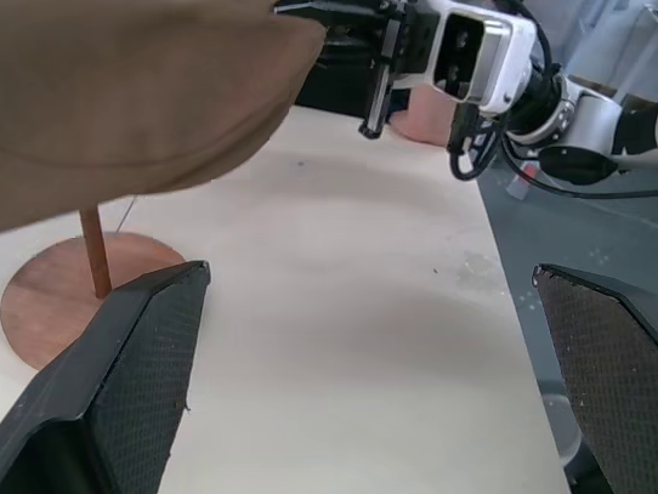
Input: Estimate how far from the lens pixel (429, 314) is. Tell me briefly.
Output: The camera is 43 cm from pixel (429, 314).
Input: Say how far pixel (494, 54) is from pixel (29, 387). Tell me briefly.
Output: Approximately 29 cm.
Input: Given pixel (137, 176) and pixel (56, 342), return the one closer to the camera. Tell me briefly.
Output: Pixel (137, 176), by the look of it.
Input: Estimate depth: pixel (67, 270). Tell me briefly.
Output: Its depth is about 35 cm.
